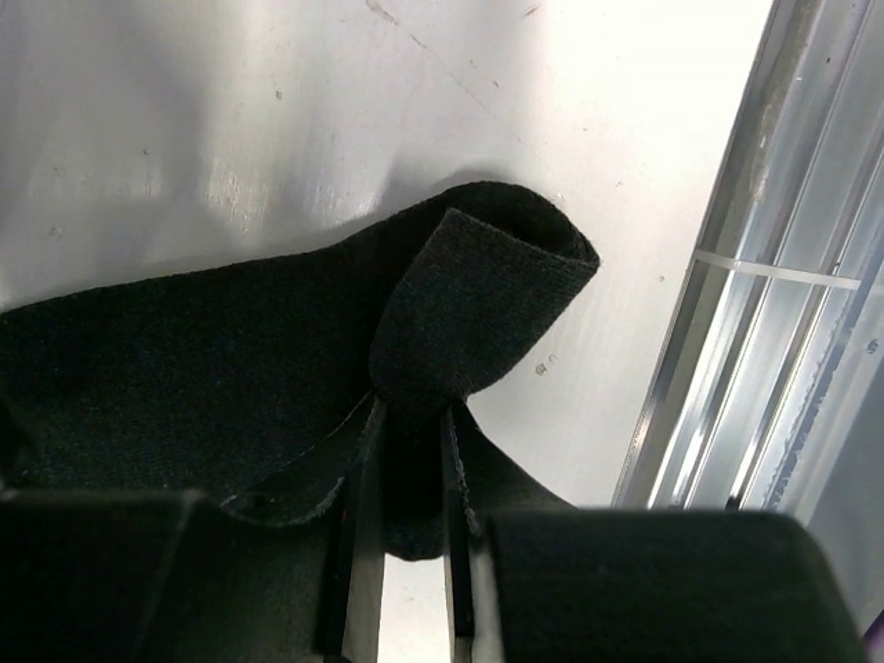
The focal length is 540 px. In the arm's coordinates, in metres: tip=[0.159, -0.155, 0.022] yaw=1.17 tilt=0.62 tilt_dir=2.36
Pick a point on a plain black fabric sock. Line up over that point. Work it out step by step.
Plain black fabric sock: at (207, 380)
Going straight down, the gripper lands at: (418, 399)
Offset right in the picture ≈ -0.055 m
Offset up in the picture ≈ 0.007 m
Picture right, in the arm's axes = (cos(yaw), sin(yaw)) = (cos(1.17), sin(1.17)) = (0.390, 0.921)
Picture up, in the arm's axes = (-sin(yaw), cos(yaw)) = (-0.921, 0.390)
Move = offset right × picture right + offset up × picture up = -0.055 × (0.390, 0.921) + 0.007 × (-0.921, 0.390) = (-0.028, -0.048) m
Goal = tip + move = (0.159, -0.155) + (-0.028, -0.048) = (0.131, -0.203) m
Distance to move = √((-0.028)² + (-0.048)²) = 0.056 m
Lined up before moving (within 0.02 m)? 0.056 ≥ 0.02, so no
